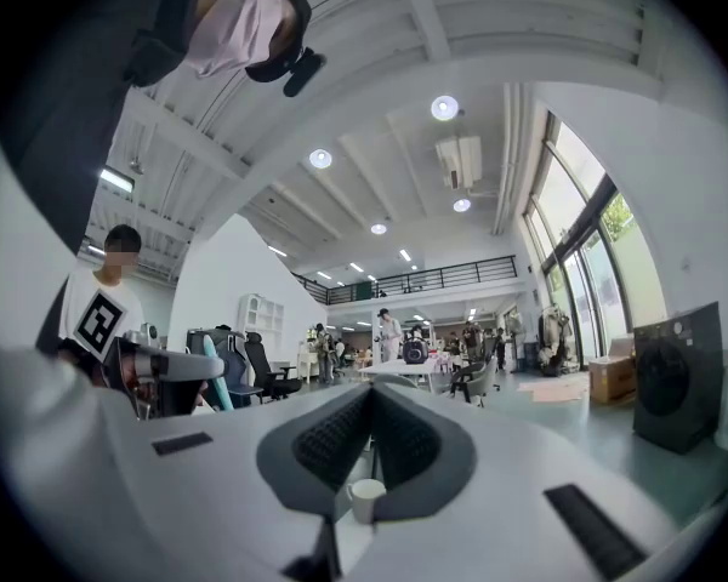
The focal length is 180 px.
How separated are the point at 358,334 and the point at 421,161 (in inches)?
242.74

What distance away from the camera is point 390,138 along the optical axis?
4.085 metres

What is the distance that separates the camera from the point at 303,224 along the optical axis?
721.6 centimetres

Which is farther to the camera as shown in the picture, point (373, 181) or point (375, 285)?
point (375, 285)

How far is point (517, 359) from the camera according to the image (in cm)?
426.2

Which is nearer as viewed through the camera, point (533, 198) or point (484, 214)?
point (533, 198)

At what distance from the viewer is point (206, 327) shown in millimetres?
2609

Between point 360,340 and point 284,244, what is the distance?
562.2cm

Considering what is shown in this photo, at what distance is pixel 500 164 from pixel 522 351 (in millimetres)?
5660

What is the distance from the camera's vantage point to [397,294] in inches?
269.07

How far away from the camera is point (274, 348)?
12.888ft

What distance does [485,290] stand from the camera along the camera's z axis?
5307 millimetres

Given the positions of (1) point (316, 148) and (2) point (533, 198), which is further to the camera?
(2) point (533, 198)

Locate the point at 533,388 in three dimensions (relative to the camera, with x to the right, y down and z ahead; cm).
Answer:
(300.3, 177.8, 228.0)

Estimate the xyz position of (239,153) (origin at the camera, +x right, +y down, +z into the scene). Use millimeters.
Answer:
(-1259, -1360, 1378)

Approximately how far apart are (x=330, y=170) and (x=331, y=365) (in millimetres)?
5796

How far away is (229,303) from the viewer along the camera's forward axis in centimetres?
318.4
